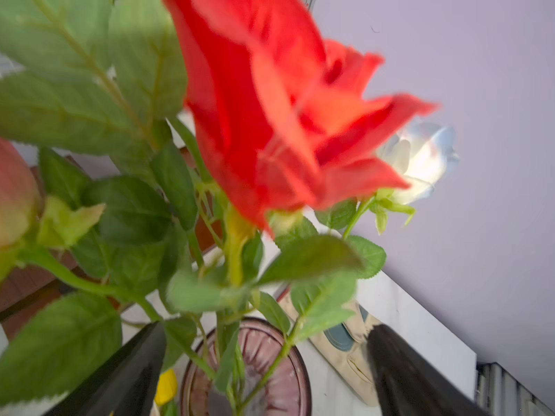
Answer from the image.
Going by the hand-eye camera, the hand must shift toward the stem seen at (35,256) up.
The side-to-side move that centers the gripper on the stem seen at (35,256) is 8.1 centimeters to the left.
